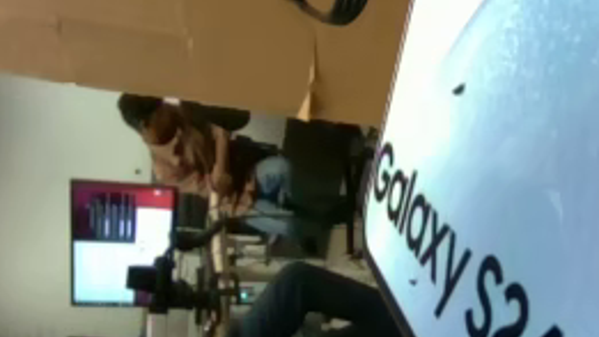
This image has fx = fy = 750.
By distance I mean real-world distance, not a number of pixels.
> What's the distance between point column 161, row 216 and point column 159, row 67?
2.171 m.
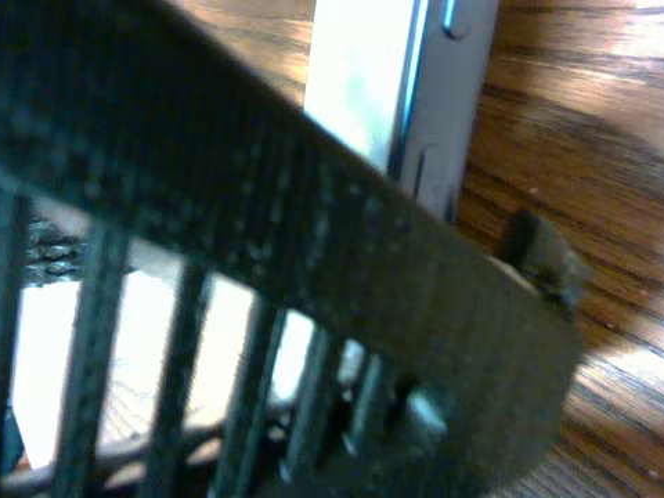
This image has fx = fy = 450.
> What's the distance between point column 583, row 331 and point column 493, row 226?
0.023 m.
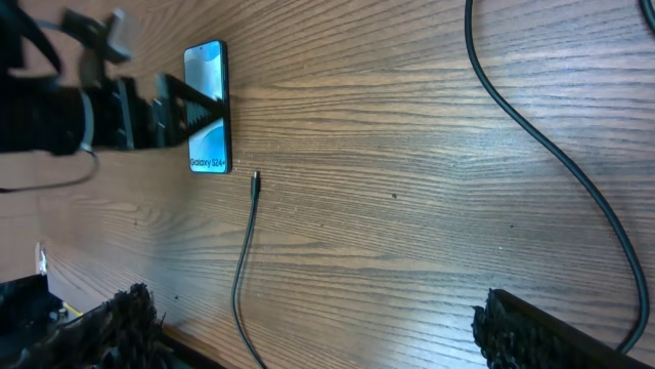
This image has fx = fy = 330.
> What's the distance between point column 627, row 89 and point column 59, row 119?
0.406 m.
